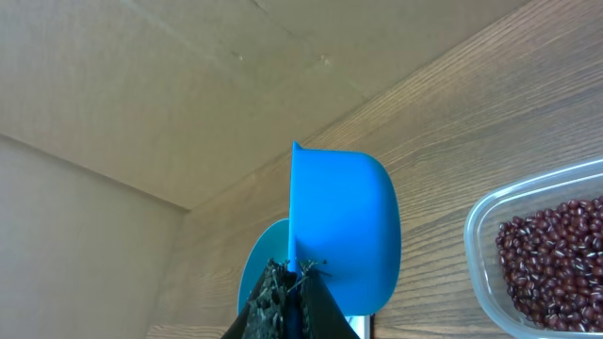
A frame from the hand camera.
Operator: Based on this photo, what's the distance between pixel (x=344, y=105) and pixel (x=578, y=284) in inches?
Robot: The real-world distance between pixel (x=344, y=105) and pixel (x=578, y=284) is approximately 17.0 inches.
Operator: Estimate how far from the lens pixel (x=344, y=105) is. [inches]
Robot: The camera sees pixel (x=344, y=105) at a depth of 22.8 inches.
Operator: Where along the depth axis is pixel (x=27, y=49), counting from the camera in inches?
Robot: Measured from the camera, pixel (x=27, y=49) is 21.8 inches away.
